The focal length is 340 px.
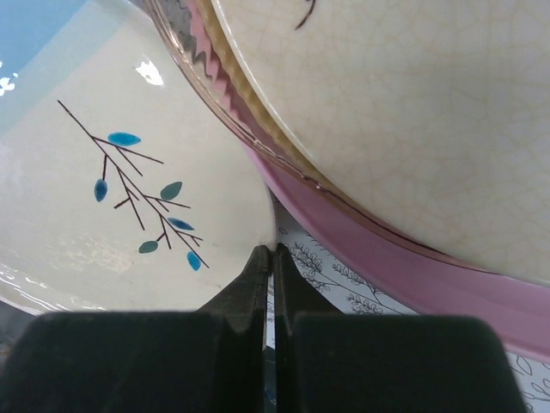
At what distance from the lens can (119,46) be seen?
0.12 meters

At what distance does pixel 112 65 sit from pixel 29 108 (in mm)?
55

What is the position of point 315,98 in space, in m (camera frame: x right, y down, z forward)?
(0.009, -0.026, 0.079)

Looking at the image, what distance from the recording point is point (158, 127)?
139mm

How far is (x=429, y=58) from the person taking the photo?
0.07 metres

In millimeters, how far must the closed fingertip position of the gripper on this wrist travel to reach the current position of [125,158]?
79

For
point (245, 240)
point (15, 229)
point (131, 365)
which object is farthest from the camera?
point (15, 229)

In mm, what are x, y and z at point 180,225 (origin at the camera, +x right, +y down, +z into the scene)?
(-45, 7, 161)

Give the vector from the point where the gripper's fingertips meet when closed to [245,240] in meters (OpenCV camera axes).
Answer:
(-0.012, -0.005, 0.006)

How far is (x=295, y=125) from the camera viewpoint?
0.268 ft

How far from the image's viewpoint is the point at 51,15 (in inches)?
5.01

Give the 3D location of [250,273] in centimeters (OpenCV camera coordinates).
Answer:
(-0.8, 2.0, 10.7)

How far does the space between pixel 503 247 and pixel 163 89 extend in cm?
12.2

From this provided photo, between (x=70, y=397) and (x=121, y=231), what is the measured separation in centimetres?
15.6

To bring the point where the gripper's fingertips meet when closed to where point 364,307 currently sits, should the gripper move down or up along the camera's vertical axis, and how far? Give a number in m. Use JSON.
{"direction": "down", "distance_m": 0.030}

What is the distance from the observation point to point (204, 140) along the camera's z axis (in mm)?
136

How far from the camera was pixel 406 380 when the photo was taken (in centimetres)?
3.0

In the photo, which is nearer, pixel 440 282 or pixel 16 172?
pixel 440 282

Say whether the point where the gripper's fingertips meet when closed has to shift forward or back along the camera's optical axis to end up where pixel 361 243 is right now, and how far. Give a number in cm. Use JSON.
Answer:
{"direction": "back", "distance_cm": 4.6}

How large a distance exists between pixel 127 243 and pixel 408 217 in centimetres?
14.7

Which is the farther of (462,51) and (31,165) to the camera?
(31,165)

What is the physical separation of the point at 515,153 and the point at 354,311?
12.6 centimetres

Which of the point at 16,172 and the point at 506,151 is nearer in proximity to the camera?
the point at 506,151

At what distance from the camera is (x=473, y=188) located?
0.237 feet

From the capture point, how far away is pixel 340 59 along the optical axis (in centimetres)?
7.5

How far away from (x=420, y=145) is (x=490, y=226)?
0.90 inches

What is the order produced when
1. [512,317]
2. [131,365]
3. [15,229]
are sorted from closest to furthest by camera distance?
[131,365]
[512,317]
[15,229]
